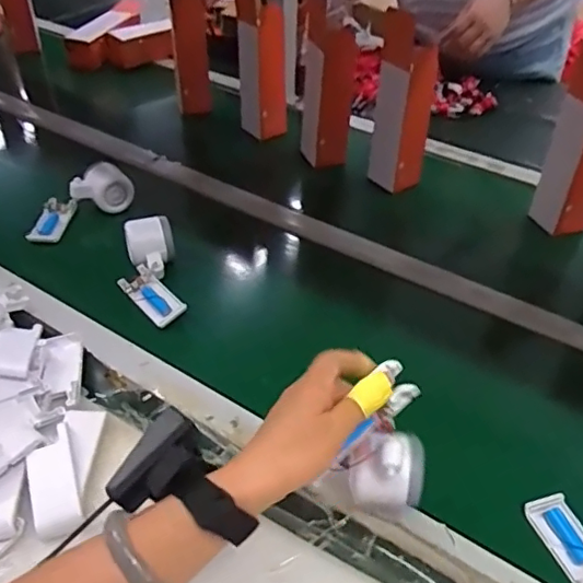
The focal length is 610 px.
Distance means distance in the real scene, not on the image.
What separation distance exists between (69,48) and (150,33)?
169 mm

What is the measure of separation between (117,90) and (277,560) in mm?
1176

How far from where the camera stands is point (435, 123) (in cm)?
121.0

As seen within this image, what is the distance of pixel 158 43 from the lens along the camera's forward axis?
4.442ft

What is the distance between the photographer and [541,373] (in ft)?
2.74

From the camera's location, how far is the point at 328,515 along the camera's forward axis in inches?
19.69

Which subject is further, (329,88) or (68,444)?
(329,88)

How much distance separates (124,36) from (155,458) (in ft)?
3.93

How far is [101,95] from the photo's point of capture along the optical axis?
1.41 metres

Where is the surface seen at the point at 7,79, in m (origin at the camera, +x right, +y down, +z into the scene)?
(-0.652, -0.471, 1.470)

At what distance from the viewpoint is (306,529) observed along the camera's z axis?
1.601 feet

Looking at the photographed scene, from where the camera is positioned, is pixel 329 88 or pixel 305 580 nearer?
pixel 305 580

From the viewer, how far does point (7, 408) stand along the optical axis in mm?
545

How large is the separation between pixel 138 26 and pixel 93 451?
1.08 meters

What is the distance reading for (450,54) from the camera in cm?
120.1

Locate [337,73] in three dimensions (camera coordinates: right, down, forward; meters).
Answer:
(0.067, -0.316, 0.970)

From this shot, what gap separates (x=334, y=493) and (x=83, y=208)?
0.57 meters

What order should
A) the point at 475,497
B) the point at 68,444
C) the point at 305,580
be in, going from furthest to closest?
the point at 475,497 > the point at 68,444 > the point at 305,580

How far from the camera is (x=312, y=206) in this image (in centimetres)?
107.5

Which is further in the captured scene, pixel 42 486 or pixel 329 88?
pixel 329 88

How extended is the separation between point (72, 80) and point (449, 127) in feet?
2.65

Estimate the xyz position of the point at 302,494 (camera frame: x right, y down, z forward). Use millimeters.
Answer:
(9, 179, 509)

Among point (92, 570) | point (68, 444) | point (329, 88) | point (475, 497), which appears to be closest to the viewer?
point (92, 570)
